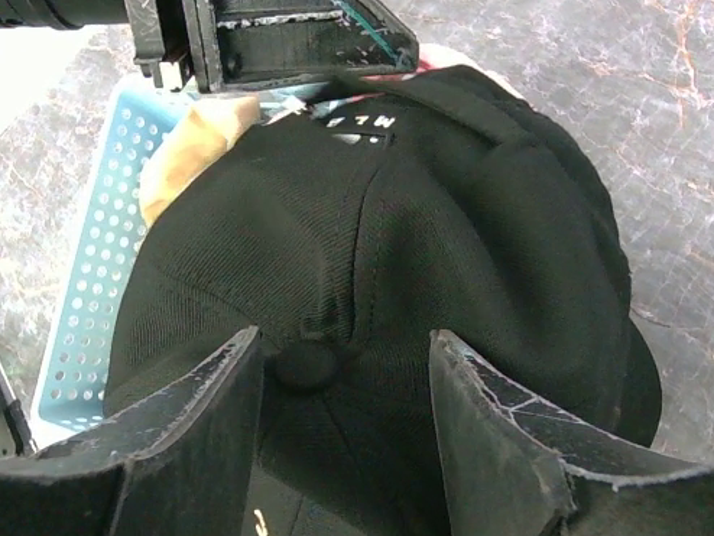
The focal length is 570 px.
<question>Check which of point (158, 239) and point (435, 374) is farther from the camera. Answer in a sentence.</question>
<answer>Point (158, 239) is further.</answer>
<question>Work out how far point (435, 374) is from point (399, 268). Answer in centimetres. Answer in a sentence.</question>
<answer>That's roughly 2.9 cm.</answer>
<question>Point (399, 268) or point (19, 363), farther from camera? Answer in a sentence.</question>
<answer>Point (19, 363) lies farther out.</answer>
